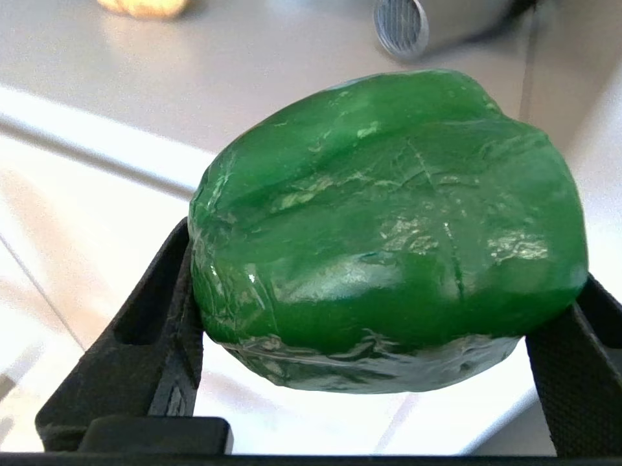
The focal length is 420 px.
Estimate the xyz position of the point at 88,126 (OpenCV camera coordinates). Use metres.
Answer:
(-0.151, -0.073, 0.290)

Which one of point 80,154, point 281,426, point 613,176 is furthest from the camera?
point 281,426

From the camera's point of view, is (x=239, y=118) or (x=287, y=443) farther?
(x=287, y=443)

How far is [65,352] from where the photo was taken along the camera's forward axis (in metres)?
0.594

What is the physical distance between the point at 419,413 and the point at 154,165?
0.298 metres

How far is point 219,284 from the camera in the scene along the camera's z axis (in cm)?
7.8

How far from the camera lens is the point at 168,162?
0.902 ft

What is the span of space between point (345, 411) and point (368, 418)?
0.91 inches

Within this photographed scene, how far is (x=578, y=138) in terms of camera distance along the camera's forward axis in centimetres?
15.9

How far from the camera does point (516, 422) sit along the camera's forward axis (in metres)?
0.338

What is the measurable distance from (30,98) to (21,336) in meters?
0.438

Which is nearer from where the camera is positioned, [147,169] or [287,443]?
[147,169]

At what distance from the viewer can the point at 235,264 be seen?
7.6 cm

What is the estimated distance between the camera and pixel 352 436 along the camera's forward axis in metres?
0.458

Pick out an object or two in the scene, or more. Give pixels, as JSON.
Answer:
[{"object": "green bell pepper", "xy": [387, 226]}]

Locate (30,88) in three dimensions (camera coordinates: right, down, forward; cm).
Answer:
(-20.7, -10.7, 31.6)

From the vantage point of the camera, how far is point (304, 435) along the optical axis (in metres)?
0.505

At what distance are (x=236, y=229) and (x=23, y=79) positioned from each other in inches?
13.26
